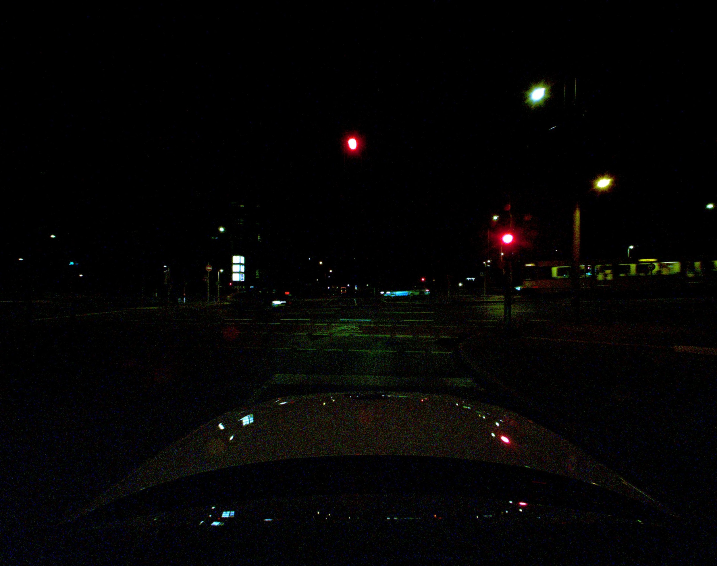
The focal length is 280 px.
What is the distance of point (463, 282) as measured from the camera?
2358 inches

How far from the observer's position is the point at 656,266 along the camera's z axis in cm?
2221

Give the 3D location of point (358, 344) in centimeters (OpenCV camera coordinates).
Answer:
(-2, 169, 772)

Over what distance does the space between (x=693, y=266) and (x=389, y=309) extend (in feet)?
89.9

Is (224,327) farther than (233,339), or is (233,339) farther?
(224,327)

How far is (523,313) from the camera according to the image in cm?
1539

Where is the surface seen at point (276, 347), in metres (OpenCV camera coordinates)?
(-2.12, 1.65, 7.17)

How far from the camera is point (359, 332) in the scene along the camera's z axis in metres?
9.81

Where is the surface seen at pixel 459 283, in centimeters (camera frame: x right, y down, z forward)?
(2172, 20, 5989)

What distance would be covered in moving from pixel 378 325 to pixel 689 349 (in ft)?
27.6

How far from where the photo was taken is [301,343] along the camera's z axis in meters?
7.63

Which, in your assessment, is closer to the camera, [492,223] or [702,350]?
[702,350]

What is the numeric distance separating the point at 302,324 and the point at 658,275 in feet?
102

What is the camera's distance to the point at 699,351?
562 centimetres

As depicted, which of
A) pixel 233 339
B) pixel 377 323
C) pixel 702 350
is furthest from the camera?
pixel 377 323

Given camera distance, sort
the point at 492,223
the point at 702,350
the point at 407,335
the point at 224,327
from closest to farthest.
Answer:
the point at 702,350, the point at 407,335, the point at 224,327, the point at 492,223

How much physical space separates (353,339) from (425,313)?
8.78 meters

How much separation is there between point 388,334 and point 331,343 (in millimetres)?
2174

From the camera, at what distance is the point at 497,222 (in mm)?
48908

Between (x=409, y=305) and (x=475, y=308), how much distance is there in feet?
16.5

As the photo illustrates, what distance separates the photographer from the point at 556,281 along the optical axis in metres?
24.8

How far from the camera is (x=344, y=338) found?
28.0 ft

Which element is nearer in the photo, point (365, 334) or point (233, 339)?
point (233, 339)
